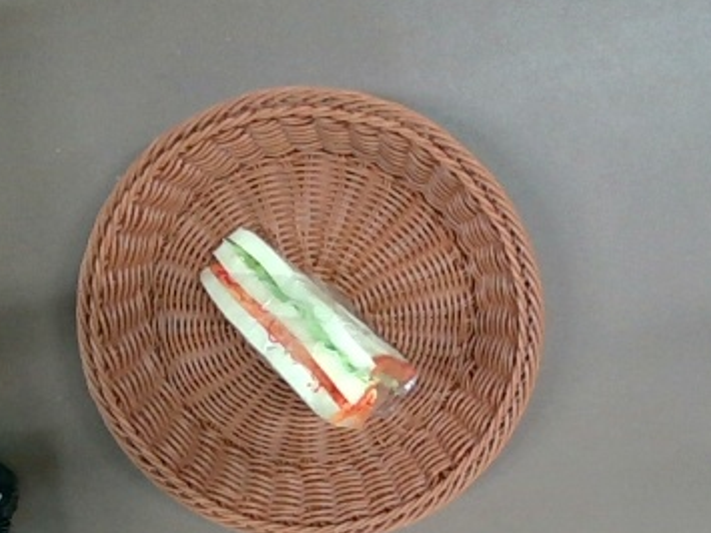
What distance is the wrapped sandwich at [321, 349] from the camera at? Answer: 17.2 inches
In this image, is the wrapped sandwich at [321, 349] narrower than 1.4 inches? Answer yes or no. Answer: no
